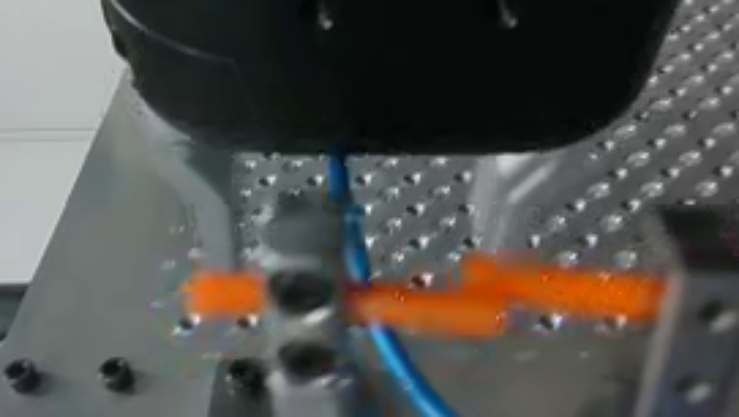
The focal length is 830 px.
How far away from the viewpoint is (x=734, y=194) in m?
0.330

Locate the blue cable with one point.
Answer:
(399, 363)

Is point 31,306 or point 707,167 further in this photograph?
point 707,167

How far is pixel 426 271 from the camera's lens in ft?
0.979

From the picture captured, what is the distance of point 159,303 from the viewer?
0.287m

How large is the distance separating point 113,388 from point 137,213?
9.0 cm

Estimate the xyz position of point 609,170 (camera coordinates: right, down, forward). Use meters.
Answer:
(0.096, -0.015, 0.343)

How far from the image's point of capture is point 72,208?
1.082ft

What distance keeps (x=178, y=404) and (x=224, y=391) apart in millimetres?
16

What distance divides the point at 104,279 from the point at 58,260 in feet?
0.076

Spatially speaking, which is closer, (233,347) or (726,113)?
(233,347)

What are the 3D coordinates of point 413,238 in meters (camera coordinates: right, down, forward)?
(0.016, 0.011, 0.312)

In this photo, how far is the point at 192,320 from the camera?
28.0 cm

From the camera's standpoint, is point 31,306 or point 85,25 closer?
point 31,306

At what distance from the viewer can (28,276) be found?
1299 millimetres

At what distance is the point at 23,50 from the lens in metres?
1.453

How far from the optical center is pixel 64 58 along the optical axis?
57.76 inches

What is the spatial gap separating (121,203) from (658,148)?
0.731 ft
